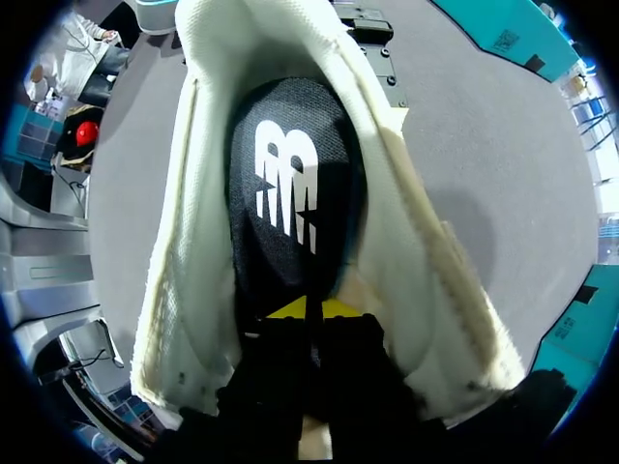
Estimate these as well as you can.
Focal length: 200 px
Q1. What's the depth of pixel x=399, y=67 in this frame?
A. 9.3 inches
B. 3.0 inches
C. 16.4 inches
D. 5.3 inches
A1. D

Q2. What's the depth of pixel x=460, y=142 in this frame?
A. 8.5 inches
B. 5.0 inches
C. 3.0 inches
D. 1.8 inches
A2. B

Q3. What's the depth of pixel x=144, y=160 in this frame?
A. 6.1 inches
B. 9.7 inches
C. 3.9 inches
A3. A

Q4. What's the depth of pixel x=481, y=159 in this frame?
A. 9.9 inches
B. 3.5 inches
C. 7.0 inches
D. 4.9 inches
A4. D

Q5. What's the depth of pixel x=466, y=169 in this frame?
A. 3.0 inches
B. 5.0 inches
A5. B

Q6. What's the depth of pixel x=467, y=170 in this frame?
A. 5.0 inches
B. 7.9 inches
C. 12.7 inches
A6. A

